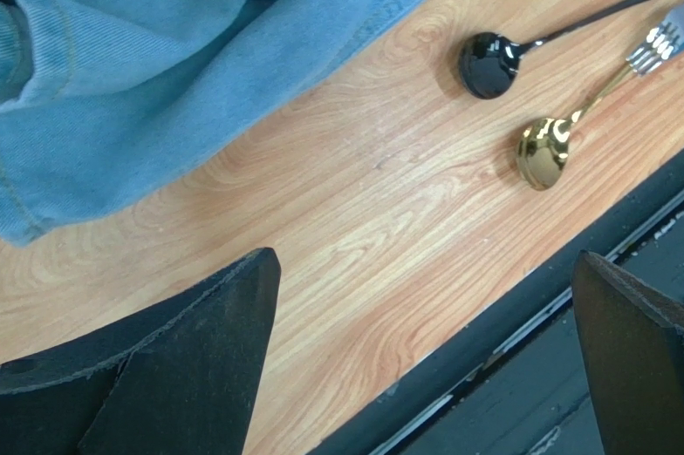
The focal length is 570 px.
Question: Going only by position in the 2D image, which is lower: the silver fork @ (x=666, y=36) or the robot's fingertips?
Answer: The robot's fingertips are lower in the 2D image.

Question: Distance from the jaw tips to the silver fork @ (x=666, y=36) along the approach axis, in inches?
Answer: Counting only the direction the gripper points, the silver fork @ (x=666, y=36) is ahead of the jaw tips by 9.9 in.

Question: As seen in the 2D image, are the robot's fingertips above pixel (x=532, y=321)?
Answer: Yes.

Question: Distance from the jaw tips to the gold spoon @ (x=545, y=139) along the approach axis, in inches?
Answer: Counting only the direction the gripper points, the gold spoon @ (x=545, y=139) is ahead of the jaw tips by 6.7 in.

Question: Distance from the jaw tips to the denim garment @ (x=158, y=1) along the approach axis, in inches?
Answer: Counting only the direction the gripper points, the denim garment @ (x=158, y=1) is ahead of the jaw tips by 6.1 in.

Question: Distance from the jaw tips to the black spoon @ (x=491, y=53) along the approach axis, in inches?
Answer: Counting only the direction the gripper points, the black spoon @ (x=491, y=53) is ahead of the jaw tips by 7.6 in.

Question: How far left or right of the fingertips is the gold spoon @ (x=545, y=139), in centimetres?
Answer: The left-right offset of the gold spoon @ (x=545, y=139) with respect to the end effector is 7.2 cm right.

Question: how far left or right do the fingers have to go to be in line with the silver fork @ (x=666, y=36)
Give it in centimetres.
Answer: The arm's lateral step to align the jaws with the silver fork @ (x=666, y=36) is 16.2 cm right.

